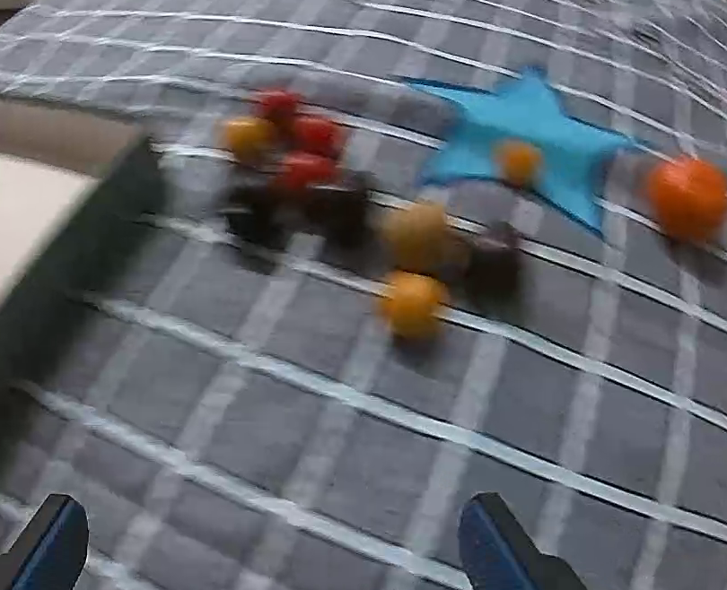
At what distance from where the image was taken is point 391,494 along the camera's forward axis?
0.16 metres

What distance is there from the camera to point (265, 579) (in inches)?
5.71

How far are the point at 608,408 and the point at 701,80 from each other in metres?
0.27

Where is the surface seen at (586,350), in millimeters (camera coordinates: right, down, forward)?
(83, 18, 192)

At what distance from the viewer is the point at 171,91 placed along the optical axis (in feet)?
0.86

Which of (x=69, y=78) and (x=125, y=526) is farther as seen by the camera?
(x=69, y=78)

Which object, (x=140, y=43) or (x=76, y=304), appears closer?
(x=76, y=304)

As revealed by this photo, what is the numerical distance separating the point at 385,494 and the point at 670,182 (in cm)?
17.6

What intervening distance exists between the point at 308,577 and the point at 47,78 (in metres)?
0.32

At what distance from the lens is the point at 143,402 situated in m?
0.17

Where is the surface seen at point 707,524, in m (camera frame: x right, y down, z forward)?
(0.126, 0.074, 0.155)

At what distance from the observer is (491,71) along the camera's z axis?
0.934ft

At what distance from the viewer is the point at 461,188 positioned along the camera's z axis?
0.23m

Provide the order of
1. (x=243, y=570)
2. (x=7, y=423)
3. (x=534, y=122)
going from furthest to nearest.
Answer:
(x=534, y=122) > (x=7, y=423) > (x=243, y=570)

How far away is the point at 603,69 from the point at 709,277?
0.15 metres

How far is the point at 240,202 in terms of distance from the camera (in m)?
0.20

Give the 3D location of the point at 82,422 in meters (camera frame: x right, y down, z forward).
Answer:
(-0.096, 0.043, 0.169)

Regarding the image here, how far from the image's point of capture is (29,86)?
285 mm

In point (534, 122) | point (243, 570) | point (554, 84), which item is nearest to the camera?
point (243, 570)

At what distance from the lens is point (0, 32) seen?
0.33 metres

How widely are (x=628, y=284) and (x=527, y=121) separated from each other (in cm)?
9.5

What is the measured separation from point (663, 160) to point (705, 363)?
105 mm

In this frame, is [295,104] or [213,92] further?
[213,92]
